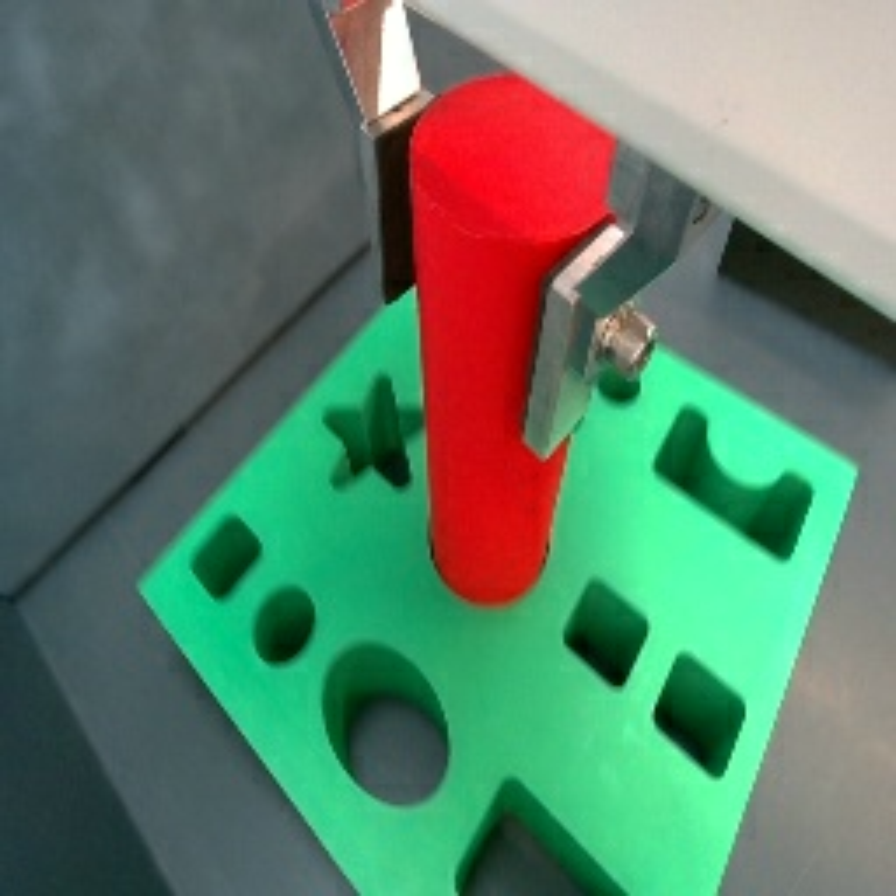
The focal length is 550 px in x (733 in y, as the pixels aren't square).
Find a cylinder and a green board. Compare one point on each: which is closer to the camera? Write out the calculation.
Cylinder: pixel (509, 180), depth ≈ 12.9 cm
Green board: pixel (624, 712), depth ≈ 20.3 cm
Depths: 12.9 < 20.3
Answer: cylinder
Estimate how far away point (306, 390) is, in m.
0.35
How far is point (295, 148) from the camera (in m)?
0.38
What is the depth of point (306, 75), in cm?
38.0
